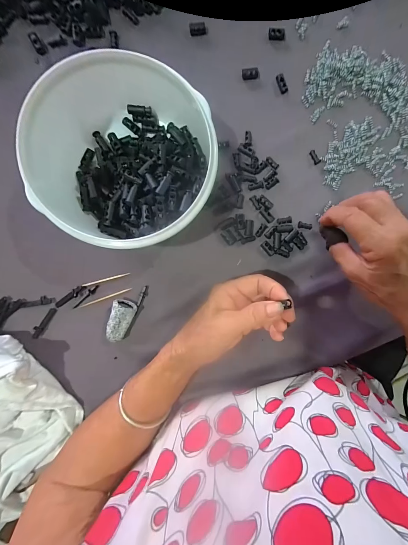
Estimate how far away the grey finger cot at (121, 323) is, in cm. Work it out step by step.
Edges: (125, 299), (114, 342)
Physical span ≈ 5.0 cm
Span in pixels = √((125 − 114)² + (342 − 299)²) = 44 px
Focal length ≈ 250 px
Depth = focal length × physical span / span in pixels = 250 × 5.0 / 44 = 28.4 cm
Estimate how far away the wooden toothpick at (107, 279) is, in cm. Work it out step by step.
Edges: (81, 287), (130, 273)
Physical span ≈ 5.7 cm
Span in pixels = √((130 − 81)² + (287 − 273)²) = 51 px
Depth = focal length × physical span / span in pixels = 250 × 5.7 / 51 = 27.9 cm
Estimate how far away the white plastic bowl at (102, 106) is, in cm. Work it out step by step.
Edges: (15, 149), (218, 149)
Physical span ≈ 20.1 cm
Span in pixels = 218 − 15 = 203 px
Depth = focal length × physical span / span in pixels = 250 × 20.1 / 203 = 24.8 cm
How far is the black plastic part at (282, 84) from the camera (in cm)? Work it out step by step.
Edges: (278, 74), (285, 94)
Physical span ≈ 2.4 cm
Span in pixels = √((285 − 278)² + (94 − 74)²) = 21 px
Depth = focal length × physical span / span in pixels = 250 × 2.4 / 21 = 28.6 cm
